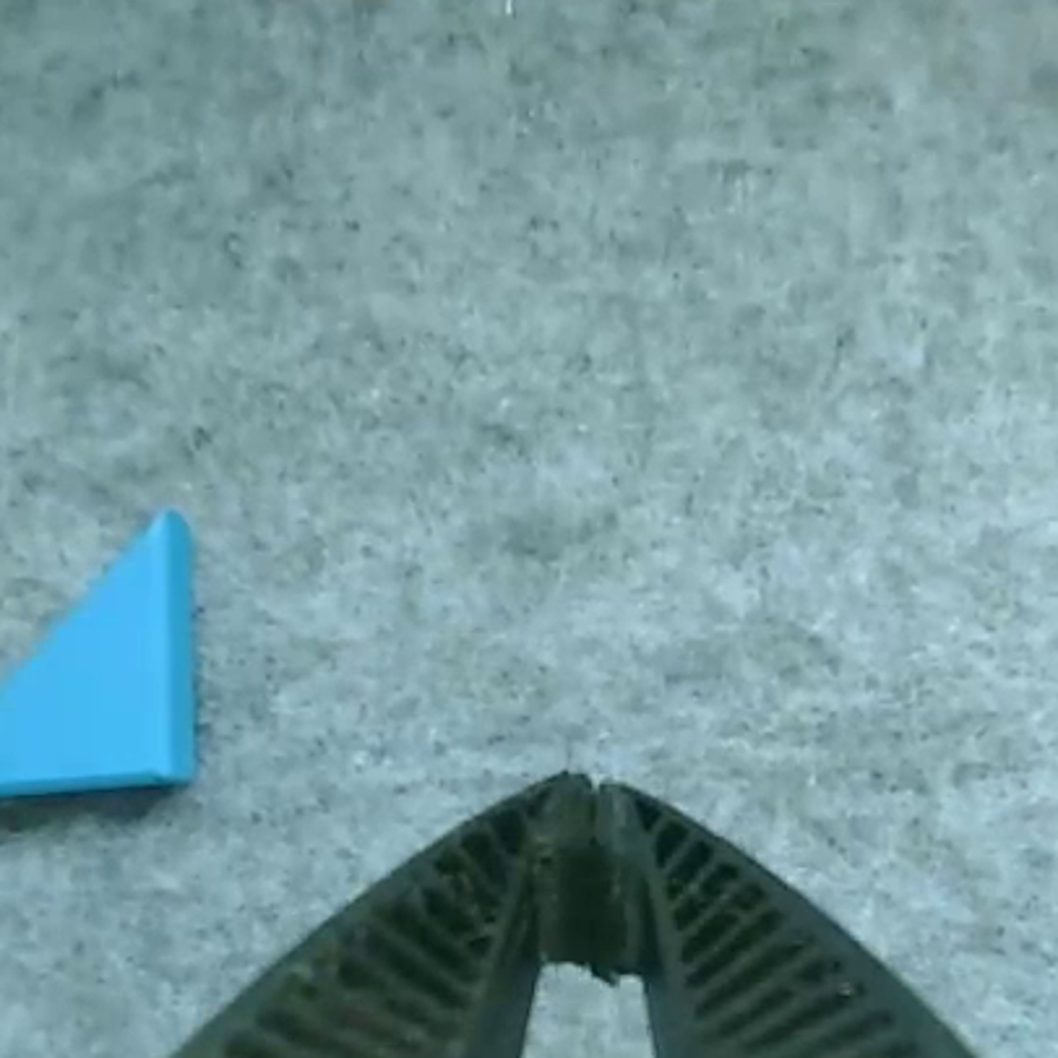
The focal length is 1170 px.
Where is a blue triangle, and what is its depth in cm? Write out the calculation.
Location: (95, 715)
Edge pixels: (34, 652), (175, 784)
Size in pixels = sqrt((175 - 34)^2 + (784 - 652)^2) = 193 px
Physical size: about 2.5 cm
Distance = focal length * physical size / size in pixels = 1170 * 2.5 / 193 = 15.2 cm
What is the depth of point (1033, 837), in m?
0.153
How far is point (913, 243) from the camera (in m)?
0.168
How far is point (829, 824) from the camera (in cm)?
15.3
